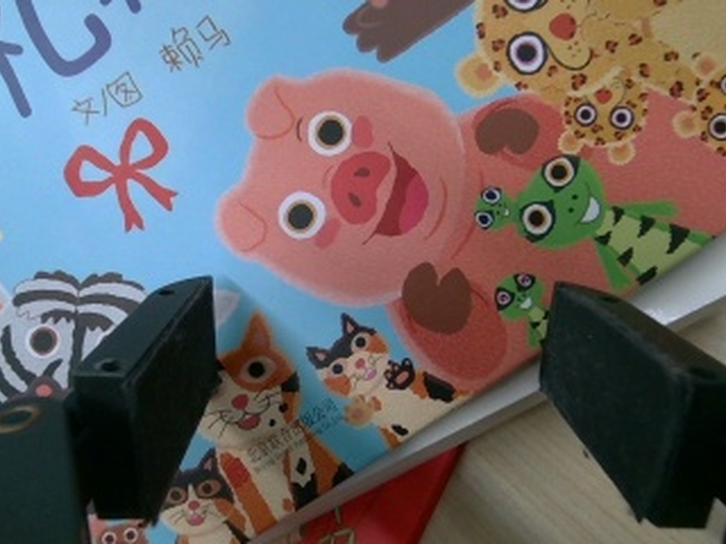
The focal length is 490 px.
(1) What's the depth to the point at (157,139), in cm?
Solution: 11.1 centimetres
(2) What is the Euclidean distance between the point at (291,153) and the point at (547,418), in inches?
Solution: 3.6 inches
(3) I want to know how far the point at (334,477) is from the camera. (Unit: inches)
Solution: 4.9 inches
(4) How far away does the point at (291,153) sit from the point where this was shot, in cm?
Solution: 11.9 centimetres
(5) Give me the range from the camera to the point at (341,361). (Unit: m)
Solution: 0.120 metres
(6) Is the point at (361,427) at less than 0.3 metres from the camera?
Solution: yes
